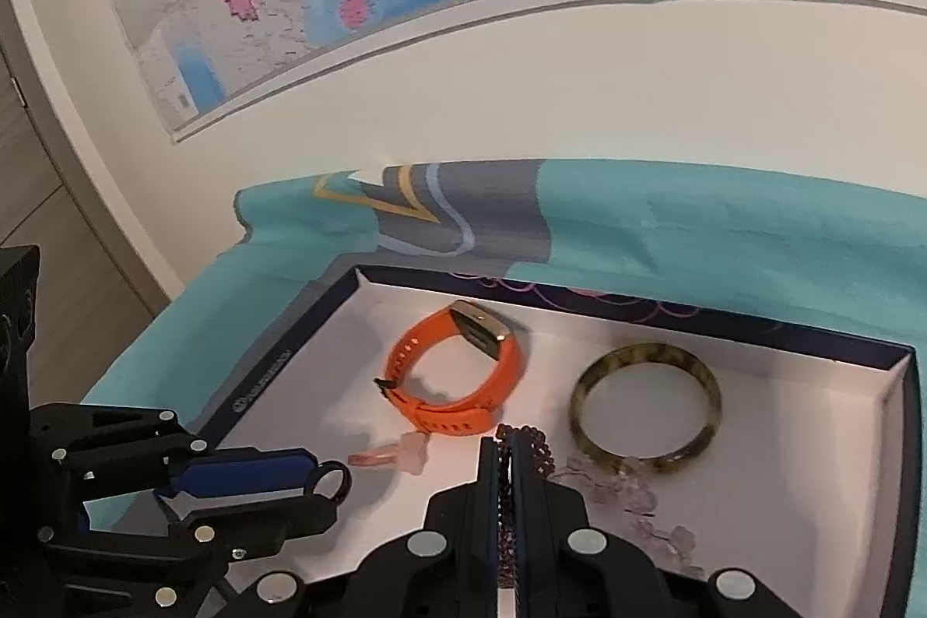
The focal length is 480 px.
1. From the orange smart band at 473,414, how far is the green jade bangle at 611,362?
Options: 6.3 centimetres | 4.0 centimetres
6.3 centimetres
